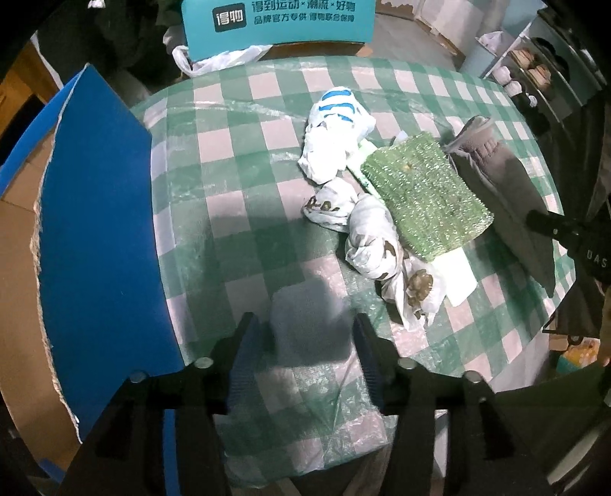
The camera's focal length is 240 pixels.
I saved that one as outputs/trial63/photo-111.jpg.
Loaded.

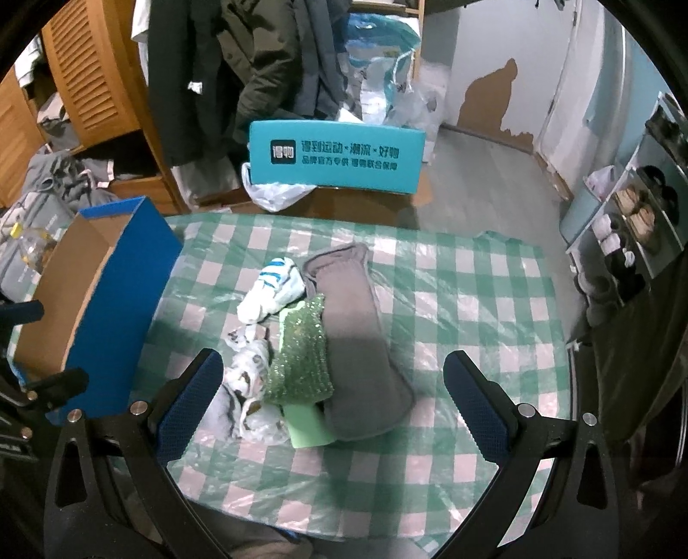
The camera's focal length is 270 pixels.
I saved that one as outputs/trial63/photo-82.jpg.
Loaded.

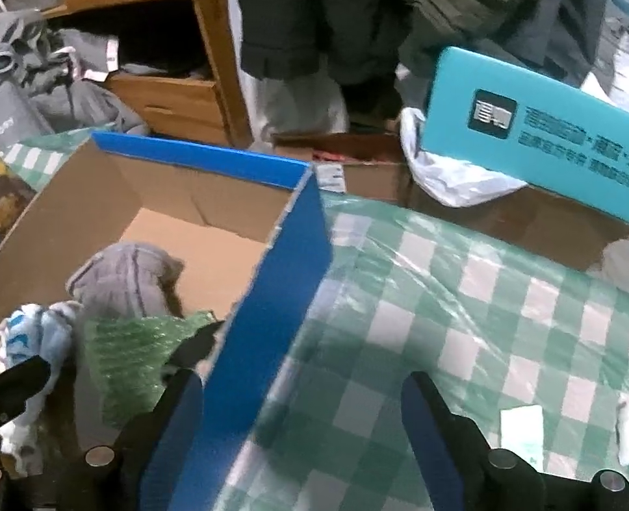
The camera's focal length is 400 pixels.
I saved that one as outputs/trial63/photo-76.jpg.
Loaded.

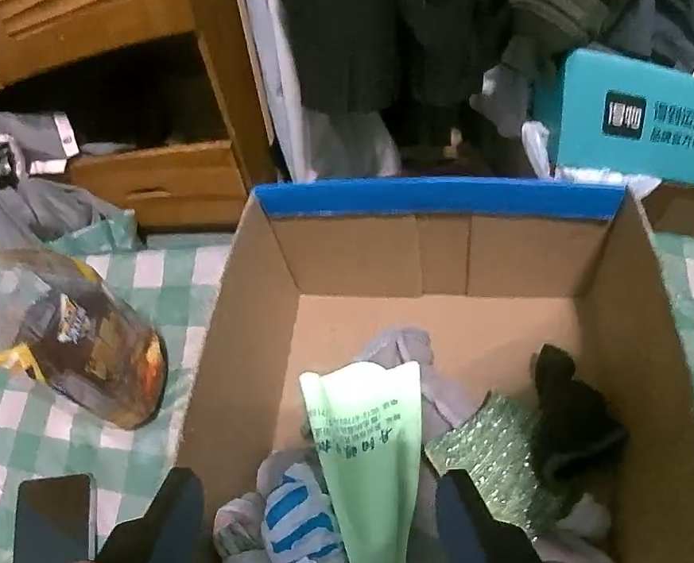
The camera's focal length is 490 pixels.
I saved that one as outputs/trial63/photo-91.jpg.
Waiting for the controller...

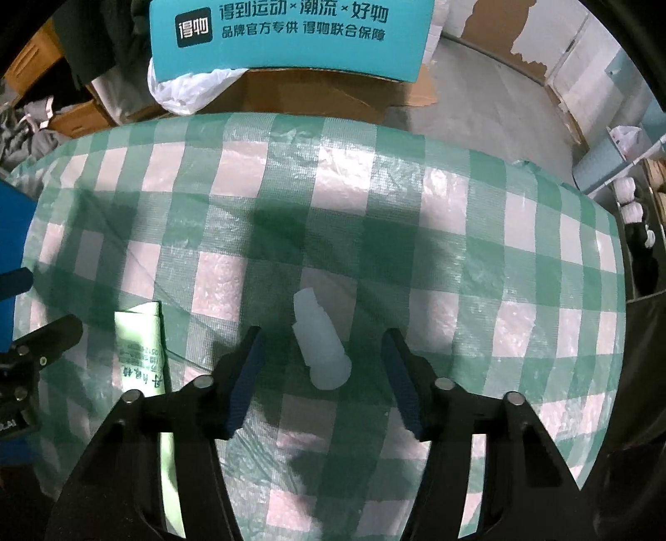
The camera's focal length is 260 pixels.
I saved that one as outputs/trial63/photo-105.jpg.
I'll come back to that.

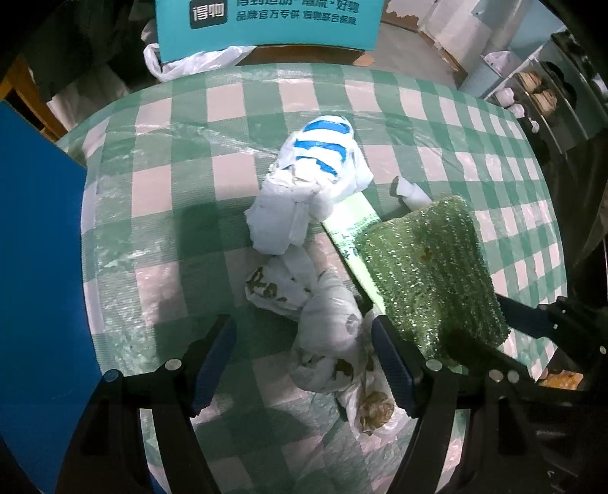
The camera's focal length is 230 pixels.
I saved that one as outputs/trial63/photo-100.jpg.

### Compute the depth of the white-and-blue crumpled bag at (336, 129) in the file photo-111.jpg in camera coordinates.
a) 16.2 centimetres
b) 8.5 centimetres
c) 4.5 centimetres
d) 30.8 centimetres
a

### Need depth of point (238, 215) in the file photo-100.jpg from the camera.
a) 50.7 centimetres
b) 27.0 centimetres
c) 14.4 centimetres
c

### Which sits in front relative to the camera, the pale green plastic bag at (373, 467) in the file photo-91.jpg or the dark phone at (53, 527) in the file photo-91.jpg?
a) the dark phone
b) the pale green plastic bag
b

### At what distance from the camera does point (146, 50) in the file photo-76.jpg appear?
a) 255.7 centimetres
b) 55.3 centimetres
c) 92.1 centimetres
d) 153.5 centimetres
c

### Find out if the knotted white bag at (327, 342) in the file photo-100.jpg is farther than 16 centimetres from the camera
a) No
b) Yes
a

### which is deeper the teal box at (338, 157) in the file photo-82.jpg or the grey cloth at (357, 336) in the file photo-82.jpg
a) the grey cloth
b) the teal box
b

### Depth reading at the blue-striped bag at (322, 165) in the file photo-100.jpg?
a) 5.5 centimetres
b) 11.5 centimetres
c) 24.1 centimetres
b

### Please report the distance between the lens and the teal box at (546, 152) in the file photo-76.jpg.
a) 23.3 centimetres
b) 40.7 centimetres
b

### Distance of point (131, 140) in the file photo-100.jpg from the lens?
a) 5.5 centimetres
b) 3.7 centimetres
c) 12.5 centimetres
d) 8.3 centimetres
c

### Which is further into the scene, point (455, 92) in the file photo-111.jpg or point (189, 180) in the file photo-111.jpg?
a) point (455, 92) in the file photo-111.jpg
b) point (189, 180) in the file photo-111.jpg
a

